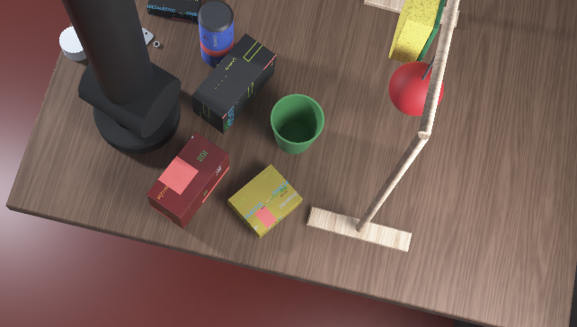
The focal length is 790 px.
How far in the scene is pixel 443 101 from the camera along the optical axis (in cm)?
130.8

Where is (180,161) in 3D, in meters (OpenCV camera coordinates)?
(-0.160, -0.003, 1.170)

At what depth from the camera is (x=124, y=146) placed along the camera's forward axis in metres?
1.215

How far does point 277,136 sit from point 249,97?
106 millimetres

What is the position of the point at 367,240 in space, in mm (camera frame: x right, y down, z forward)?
(121, 118, 1218)

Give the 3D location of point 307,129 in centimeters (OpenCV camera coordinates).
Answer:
(3.1, -5.4, 127.2)

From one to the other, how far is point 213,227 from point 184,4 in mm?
374

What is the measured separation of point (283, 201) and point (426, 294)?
25.9 cm

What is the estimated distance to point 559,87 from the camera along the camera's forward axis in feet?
4.362

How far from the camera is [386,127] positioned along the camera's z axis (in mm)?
1288

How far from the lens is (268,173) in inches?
48.15

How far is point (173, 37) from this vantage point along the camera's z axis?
51.59 inches

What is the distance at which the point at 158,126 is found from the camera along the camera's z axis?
1195 mm

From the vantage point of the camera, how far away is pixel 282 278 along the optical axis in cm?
191.4

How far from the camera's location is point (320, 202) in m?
1.242
